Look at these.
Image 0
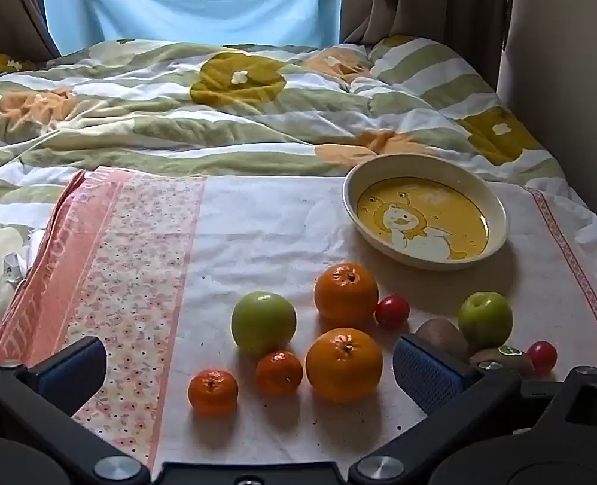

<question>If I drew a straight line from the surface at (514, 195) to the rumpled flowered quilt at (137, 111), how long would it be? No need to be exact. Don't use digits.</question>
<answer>ninety centimetres</answer>
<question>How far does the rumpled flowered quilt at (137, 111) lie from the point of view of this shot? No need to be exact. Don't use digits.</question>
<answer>one hundred five centimetres</answer>
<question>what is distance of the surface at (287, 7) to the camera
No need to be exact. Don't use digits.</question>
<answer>one hundred fifty-one centimetres</answer>
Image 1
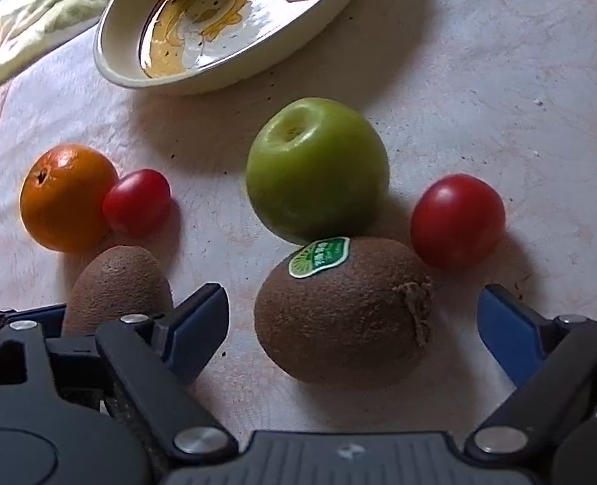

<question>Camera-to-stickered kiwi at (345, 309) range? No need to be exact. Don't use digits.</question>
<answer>thirteen centimetres</answer>
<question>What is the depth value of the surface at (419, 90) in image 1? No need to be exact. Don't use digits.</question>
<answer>twenty-one centimetres</answer>
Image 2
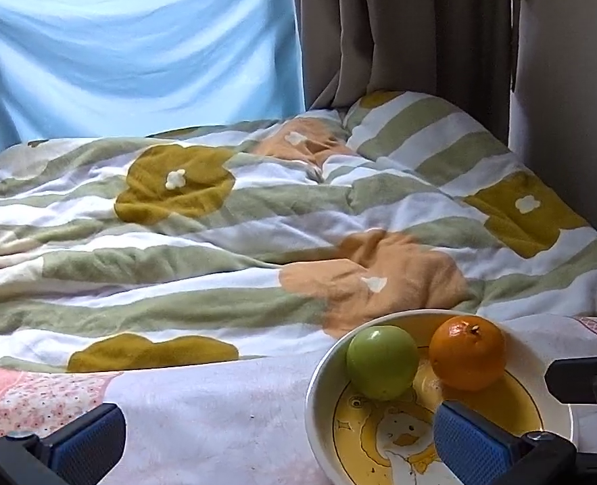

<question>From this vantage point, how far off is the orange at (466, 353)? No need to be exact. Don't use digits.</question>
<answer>thirty-five centimetres</answer>
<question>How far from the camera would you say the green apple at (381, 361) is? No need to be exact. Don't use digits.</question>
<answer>thirty-five centimetres</answer>
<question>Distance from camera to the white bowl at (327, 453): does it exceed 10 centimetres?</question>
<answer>yes</answer>
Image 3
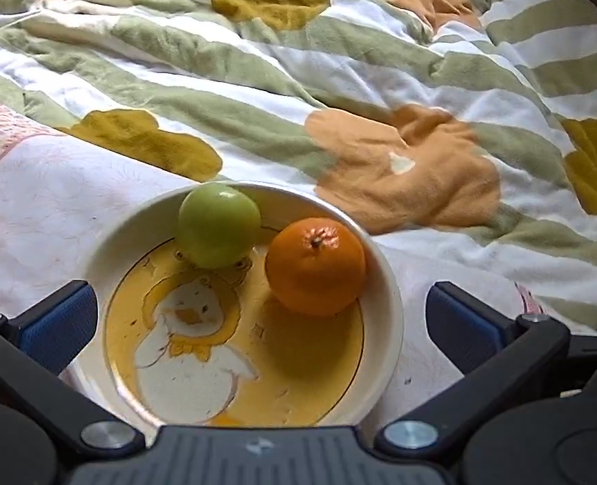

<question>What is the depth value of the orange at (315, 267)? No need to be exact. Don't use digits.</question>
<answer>twenty-nine centimetres</answer>
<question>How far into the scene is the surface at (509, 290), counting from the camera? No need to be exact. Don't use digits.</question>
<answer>thirty-seven centimetres</answer>
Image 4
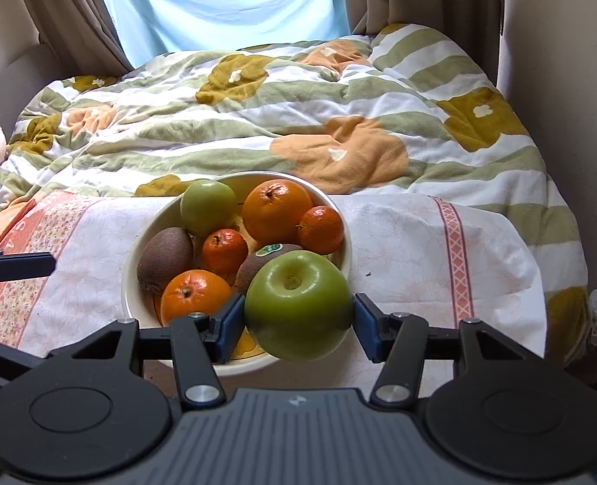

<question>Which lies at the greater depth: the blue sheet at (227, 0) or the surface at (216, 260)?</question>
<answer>the blue sheet at (227, 0)</answer>
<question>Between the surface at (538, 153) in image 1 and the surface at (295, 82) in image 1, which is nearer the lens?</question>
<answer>the surface at (538, 153) in image 1</answer>
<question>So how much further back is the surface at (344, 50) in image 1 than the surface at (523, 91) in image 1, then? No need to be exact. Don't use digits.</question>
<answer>five centimetres</answer>
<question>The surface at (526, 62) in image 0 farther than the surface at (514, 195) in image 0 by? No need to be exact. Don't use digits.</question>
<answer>seventy-three centimetres</answer>
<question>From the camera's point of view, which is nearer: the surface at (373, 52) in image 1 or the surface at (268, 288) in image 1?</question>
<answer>the surface at (268, 288) in image 1</answer>
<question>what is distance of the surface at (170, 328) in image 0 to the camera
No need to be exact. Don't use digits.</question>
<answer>thirty-nine centimetres</answer>
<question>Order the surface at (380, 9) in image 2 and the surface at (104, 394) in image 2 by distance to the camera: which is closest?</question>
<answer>the surface at (104, 394) in image 2</answer>
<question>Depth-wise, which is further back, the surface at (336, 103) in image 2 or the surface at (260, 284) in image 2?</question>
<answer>the surface at (336, 103) in image 2</answer>
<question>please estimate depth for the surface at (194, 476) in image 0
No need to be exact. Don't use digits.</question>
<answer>six centimetres</answer>
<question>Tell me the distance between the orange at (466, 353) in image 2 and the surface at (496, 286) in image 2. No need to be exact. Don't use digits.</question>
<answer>forty-three centimetres</answer>
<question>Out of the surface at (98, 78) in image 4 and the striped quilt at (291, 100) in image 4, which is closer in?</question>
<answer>the striped quilt at (291, 100) in image 4</answer>
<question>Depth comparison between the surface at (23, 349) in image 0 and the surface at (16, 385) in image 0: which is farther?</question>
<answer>the surface at (23, 349) in image 0</answer>
